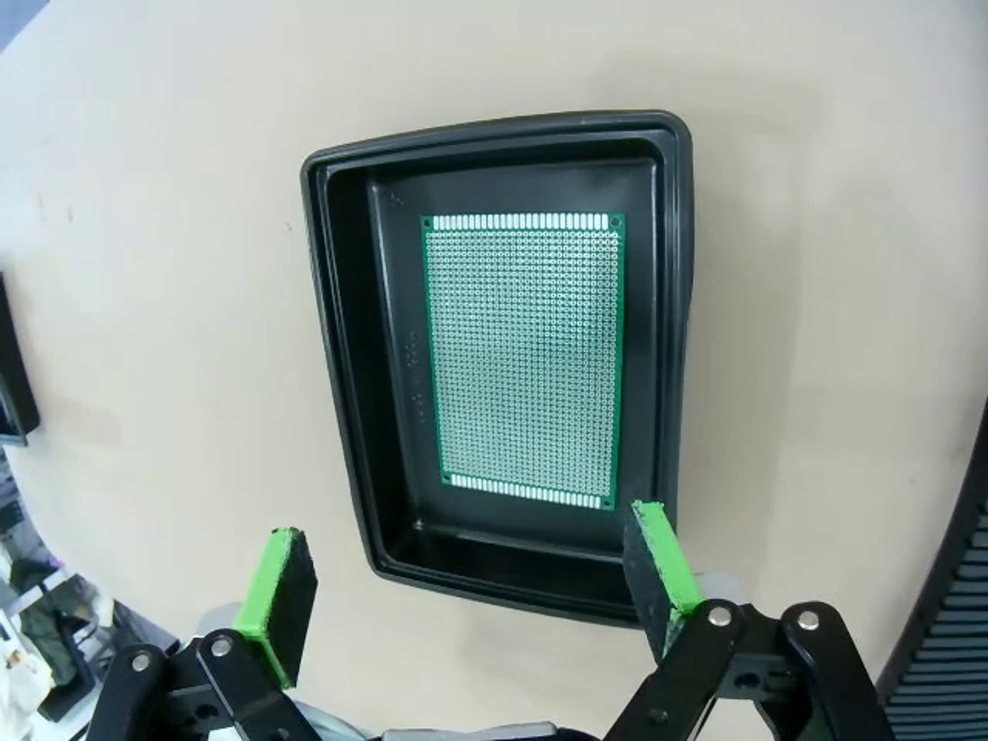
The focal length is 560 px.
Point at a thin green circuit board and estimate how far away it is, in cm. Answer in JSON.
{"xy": [522, 286], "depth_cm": 20.9}
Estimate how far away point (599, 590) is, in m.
0.22
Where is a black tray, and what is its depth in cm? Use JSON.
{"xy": [544, 556], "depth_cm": 24.3}
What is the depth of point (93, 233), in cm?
30.1
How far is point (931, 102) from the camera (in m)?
0.13
